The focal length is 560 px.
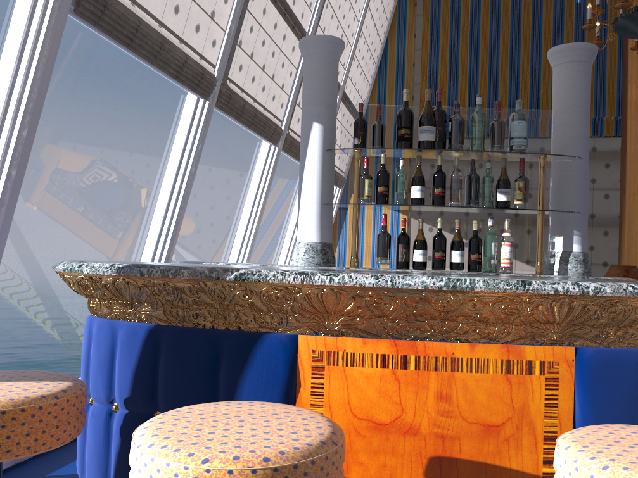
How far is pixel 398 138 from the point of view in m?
2.66

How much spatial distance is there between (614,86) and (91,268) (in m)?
7.57

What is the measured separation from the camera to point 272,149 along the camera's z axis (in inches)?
209

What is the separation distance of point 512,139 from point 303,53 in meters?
1.10

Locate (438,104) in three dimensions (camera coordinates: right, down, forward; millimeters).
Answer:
(568, -640, 2659)

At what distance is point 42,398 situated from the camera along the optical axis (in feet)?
3.96

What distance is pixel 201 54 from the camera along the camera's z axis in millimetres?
3623

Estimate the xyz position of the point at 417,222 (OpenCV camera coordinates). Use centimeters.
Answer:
(49, -8, 276)

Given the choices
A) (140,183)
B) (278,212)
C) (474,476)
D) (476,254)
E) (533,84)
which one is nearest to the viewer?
(474,476)

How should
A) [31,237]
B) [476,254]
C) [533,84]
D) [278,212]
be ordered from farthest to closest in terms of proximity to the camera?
[278,212] > [31,237] > [533,84] > [476,254]

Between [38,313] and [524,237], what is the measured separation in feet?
76.3

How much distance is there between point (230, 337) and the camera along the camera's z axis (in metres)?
1.48

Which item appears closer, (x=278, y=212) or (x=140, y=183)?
(x=140, y=183)

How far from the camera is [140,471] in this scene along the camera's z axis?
0.92 meters

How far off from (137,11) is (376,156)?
145cm

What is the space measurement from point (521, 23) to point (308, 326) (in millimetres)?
7467

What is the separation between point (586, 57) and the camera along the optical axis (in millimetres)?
2709

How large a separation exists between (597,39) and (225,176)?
23518 millimetres

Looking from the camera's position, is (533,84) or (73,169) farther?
(73,169)

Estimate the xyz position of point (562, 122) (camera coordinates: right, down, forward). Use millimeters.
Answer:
(1191, -571, 2731)

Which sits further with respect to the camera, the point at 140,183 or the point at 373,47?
the point at 140,183

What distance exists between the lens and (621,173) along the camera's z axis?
5.92m

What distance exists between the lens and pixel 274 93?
4.92 m
